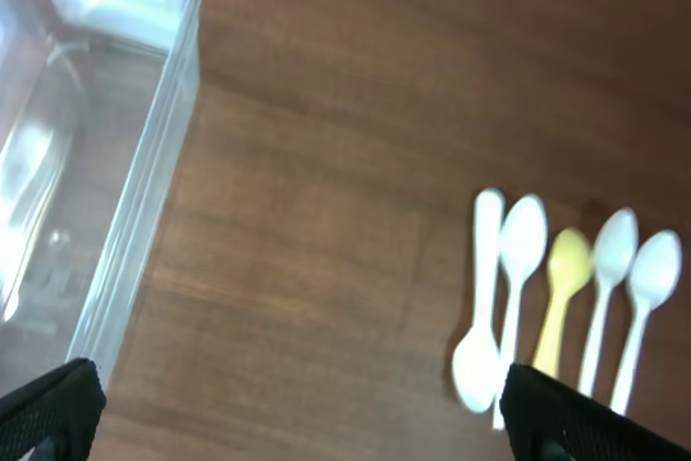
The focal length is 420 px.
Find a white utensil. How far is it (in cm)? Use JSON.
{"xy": [616, 243], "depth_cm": 31.6}
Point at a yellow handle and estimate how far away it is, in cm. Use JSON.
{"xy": [548, 354], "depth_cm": 30.3}
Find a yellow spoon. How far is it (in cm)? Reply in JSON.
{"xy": [570, 255], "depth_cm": 31.2}
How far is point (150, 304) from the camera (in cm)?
26.9
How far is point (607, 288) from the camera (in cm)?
31.4
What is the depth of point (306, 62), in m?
0.323
